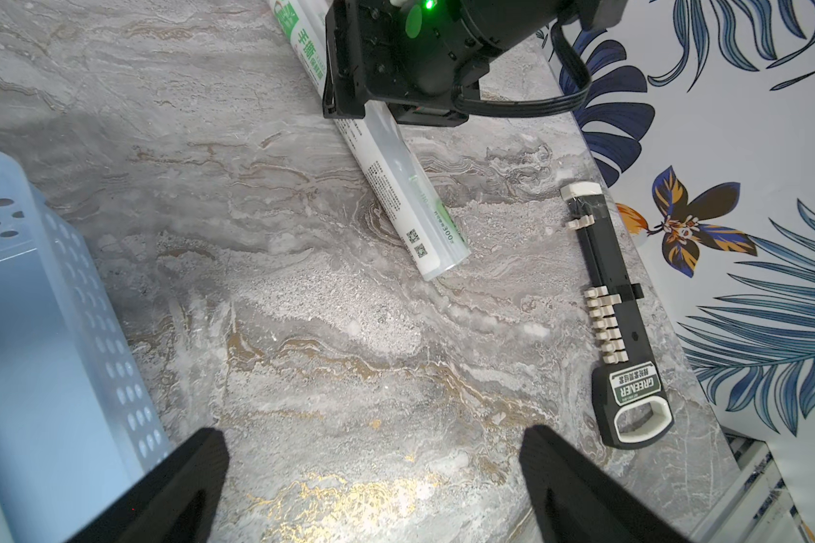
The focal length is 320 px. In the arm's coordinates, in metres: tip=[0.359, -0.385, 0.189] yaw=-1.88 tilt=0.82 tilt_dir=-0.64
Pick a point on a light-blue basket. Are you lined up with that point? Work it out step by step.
Light-blue basket: at (61, 412)
Where the gripper would land if lowered vertically: (300, 399)
Offset right in the picture ~ -0.148 m
Offset up in the picture ~ -0.003 m
Picture right, in the arm's axes = (cos(yaw), sin(yaw)) = (cos(-1.88), sin(-1.88)) = (-0.304, -0.953)
Picture up, in the arm's axes = (-sin(yaw), cos(yaw)) = (0.953, -0.304)
Move = offset right * picture right + offset up * picture up = -0.148 * (-0.304, -0.953) + (-0.003) * (0.953, -0.304) = (0.042, 0.142) m
Goal = tip + move = (0.359, -0.385) + (0.042, 0.142) = (0.401, -0.243) m
Distance to move = sqrt(0.042**2 + 0.142**2) = 0.148 m
Lined up (within 0.02 m)? 0.148 >= 0.02, so no
